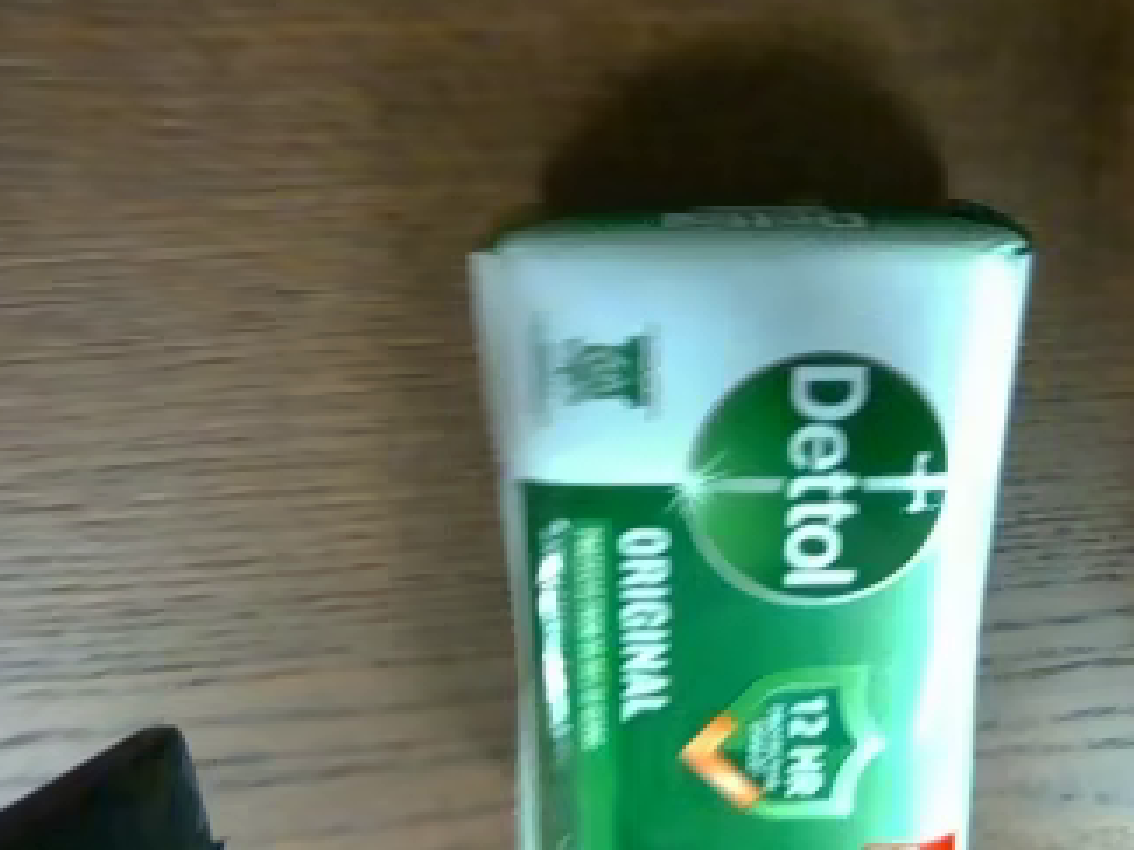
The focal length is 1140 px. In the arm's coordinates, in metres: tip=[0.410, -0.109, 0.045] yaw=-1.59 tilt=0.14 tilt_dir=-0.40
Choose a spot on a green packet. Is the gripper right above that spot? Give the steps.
Green packet: at (750, 358)
Going straight down, the gripper lands at: (708, 620)
Gap right in the image ≈ 0.003 m
Gap up in the image ≈ 0.029 m
Image right, in the arm's axes = (cos(yaw), sin(yaw)) = (cos(-1.59), sin(-1.59)) = (-0.019, -1.000)
Image up, in the arm's axes = (-sin(yaw), cos(yaw)) = (1.000, -0.019)
Move = gap right × image right + gap up × image up = 0.003 × (-0.019, -1.000) + 0.029 × (1.000, -0.019) = (0.029, -0.004) m
New position = tip + move = (0.410, -0.109) + (0.029, -0.004) = (0.439, -0.113) m
Distance to move = √(0.029² + (-0.004)²) = 0.029 m
Lined up (within 0.02 m)? 0.029 ≥ 0.02, so no
